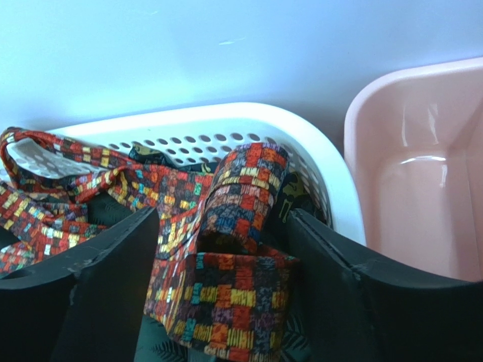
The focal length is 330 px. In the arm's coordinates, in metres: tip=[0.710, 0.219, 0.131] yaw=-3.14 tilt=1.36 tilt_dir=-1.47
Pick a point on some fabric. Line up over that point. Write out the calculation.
Fabric: at (234, 283)
Going straight down, the gripper lands at: (221, 217)
Gap right in the picture ≈ 0.013 m
Gap up in the picture ≈ -0.033 m
Picture right, in the arm's axes = (cos(yaw), sin(yaw)) = (cos(-3.14), sin(-3.14)) = (-1.000, -0.002)
Picture up, in the arm's axes = (-sin(yaw), cos(yaw)) = (0.002, -1.000)
Move = gap right × picture right + gap up × picture up = 0.013 × (-1.000, -0.002) + (-0.033) × (0.002, -1.000) = (-0.013, 0.033) m
New position = tip + move = (0.710, 0.219) + (-0.013, 0.033) = (0.697, 0.252) m
Distance to move = √((-0.013)² + 0.033²) = 0.035 m
Lined up already (within 0.02 m)? 0.035 ≥ 0.02, so no
